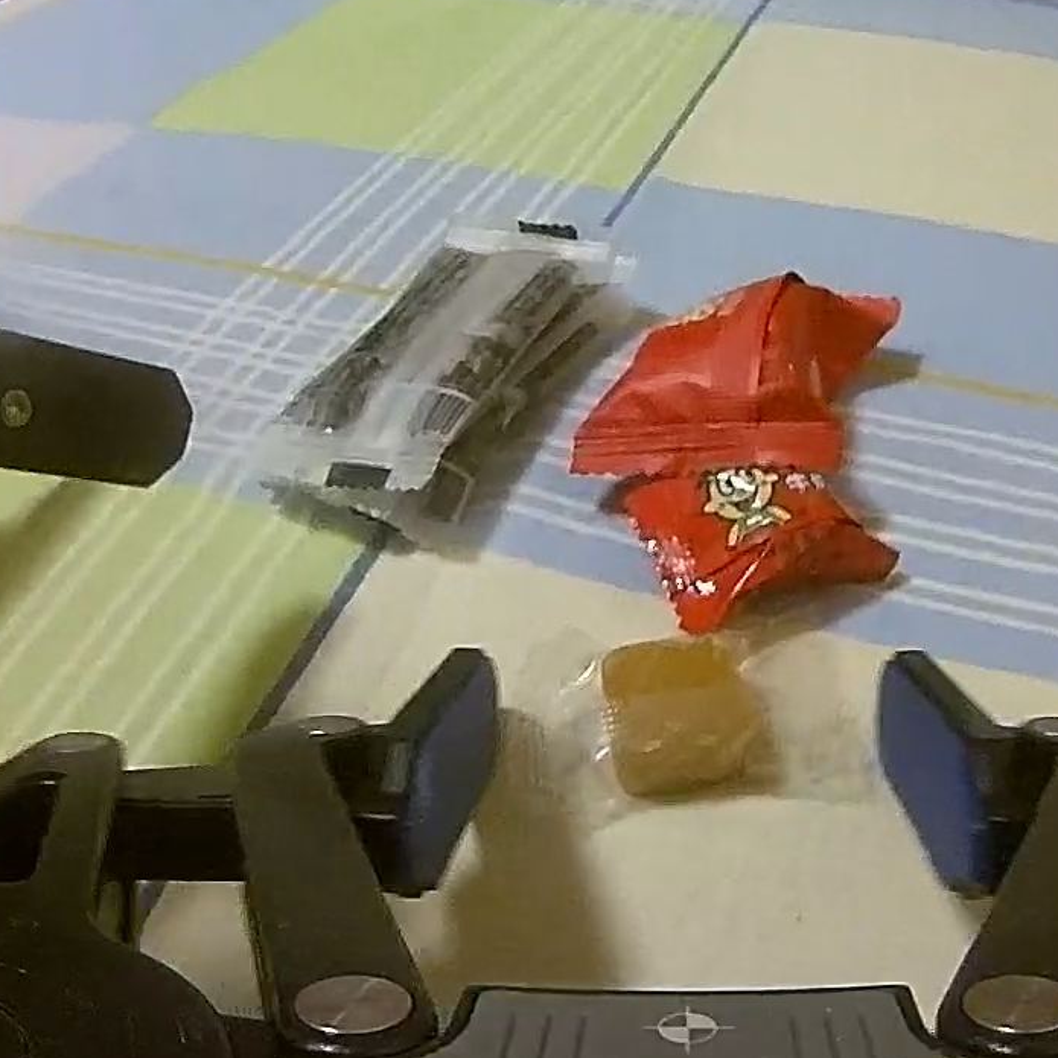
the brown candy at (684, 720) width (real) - 2cm
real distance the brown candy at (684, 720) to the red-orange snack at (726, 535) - 4cm
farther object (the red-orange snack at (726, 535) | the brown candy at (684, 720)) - The red-orange snack
